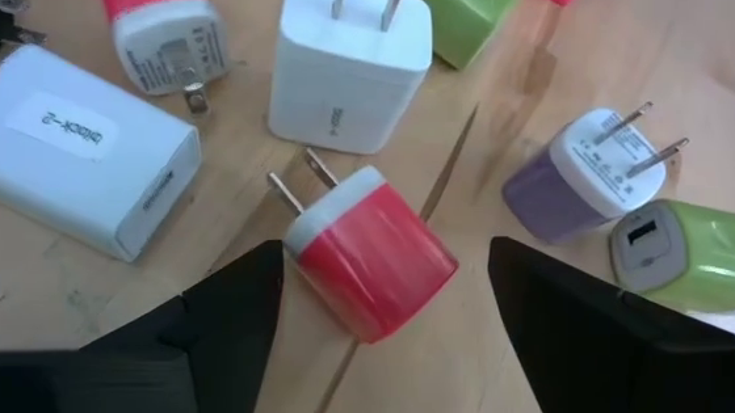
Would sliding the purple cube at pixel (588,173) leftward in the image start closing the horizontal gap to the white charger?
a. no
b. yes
b

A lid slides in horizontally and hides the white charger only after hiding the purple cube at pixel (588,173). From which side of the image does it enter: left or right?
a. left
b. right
b

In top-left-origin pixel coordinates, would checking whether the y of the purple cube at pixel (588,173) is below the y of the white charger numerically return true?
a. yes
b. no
b

